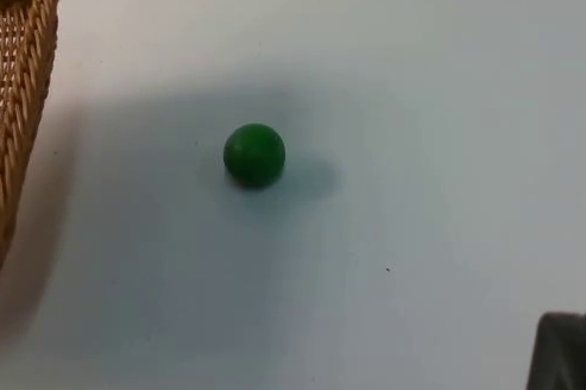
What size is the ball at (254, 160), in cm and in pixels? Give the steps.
Physical size ≈ 4.8 cm
Opposite edges: (254, 123), (254, 189)
Size in the image = 189 − 123 = 66 px
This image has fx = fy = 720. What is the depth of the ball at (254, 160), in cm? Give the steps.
Distance = focal length × physical size / size in the image = 720 × 4.8 / 66 = 52.4 cm
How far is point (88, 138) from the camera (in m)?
0.581
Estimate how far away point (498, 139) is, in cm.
52.8
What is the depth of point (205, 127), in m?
0.573
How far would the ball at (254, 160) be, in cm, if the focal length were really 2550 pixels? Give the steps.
Distance = focal length × physical size / size in the image = 2550 × 4.8 / 66 = 185.5 cm
